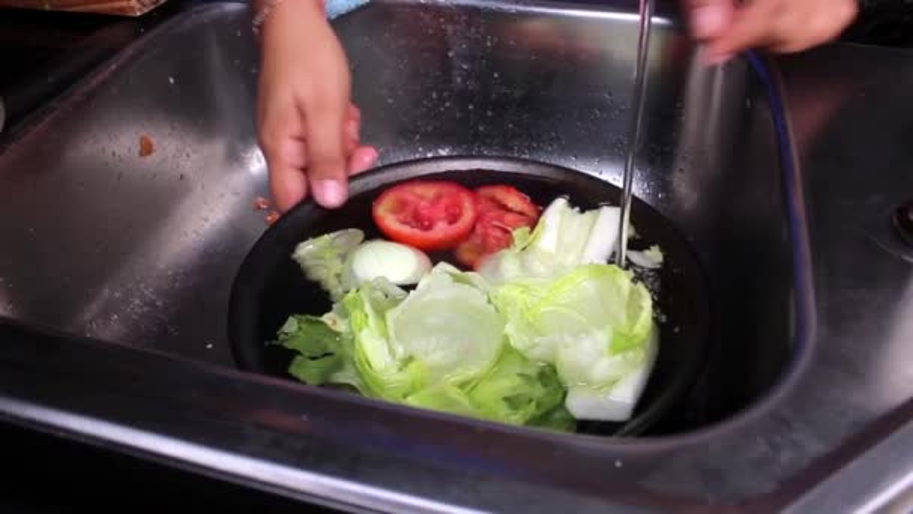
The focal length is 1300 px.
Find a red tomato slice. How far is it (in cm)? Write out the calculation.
Position in the image: (425, 214)
Opposite edges: (371, 212), (475, 215)
Span in pixels = sqrt((475 - 371)^2 + (215 - 212)^2) = 104 px
True span: about 6.3 cm
Distance = focal length * true span / span in pixels = 1300 * 6.3 / 104 = 78.8 cm
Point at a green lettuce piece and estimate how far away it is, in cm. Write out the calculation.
Position in the image: (580, 325)
Opposite edges: (491, 298), (646, 343)
Span in pixels = sqrt((646 - 491)^2 + (343 - 298)^2) = 161 px
True span: about 8.5 cm
Distance = focal length * true span / span in pixels = 1300 * 8.5 / 161 = 68.6 cm
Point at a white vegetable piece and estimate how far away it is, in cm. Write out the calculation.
Position in the image: (617, 394)
Opposite edges: (577, 418), (658, 347)
Span in pixels = sqrt((658 - 577)^2 + (418 - 347)^2) = 108 px
True span: about 5.5 cm
Distance = focal length * true span / span in pixels = 1300 * 5.5 / 108 = 66.2 cm
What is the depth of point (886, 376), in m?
0.57
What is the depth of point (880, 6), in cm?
85.1
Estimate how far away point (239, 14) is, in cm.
87.8
